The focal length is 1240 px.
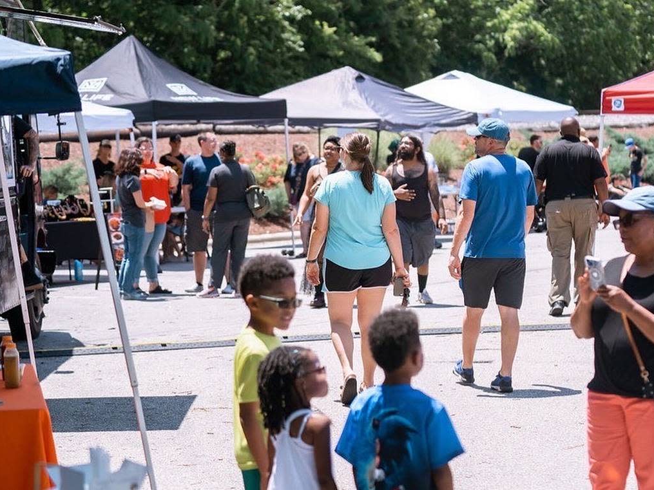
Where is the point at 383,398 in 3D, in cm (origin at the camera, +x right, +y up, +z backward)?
(18, -50, -403)

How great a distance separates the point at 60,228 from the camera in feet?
54.4

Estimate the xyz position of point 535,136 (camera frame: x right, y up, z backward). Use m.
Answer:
(3.78, 1.97, -22.54)

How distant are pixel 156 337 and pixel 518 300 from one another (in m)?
4.49

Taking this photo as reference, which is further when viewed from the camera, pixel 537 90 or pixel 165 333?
pixel 537 90

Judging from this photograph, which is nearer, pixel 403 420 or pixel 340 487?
pixel 403 420

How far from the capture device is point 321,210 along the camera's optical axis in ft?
26.7

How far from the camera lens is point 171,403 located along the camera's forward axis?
28.8ft

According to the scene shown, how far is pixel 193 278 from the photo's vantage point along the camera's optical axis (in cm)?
1734

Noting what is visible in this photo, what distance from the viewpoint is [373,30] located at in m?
36.9

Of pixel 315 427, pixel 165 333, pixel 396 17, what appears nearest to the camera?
pixel 315 427

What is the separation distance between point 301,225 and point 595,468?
1174 centimetres

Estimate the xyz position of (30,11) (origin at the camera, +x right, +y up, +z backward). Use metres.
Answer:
(-1.70, 1.34, -7.12)

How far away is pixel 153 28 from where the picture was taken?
32.2 m

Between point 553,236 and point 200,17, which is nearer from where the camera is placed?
point 553,236

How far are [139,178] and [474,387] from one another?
6615 mm

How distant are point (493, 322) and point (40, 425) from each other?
24.1 ft

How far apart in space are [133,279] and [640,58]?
3381cm

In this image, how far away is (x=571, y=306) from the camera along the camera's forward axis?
13.0 meters

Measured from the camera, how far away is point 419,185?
12.3 meters

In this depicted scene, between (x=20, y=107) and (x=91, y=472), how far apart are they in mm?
2252

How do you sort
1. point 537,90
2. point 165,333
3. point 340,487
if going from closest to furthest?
point 340,487 < point 165,333 < point 537,90

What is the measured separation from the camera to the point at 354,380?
8.16 metres
